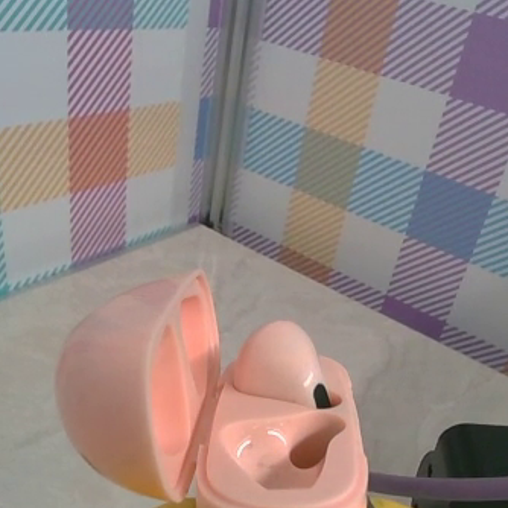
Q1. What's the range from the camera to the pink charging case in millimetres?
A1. 74 mm from the camera.

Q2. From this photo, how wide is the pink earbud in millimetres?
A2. Around 13 mm, I'd say.

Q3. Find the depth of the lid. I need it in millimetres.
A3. Somewhere near 73 mm.

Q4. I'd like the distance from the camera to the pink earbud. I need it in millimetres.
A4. Approximately 89 mm.

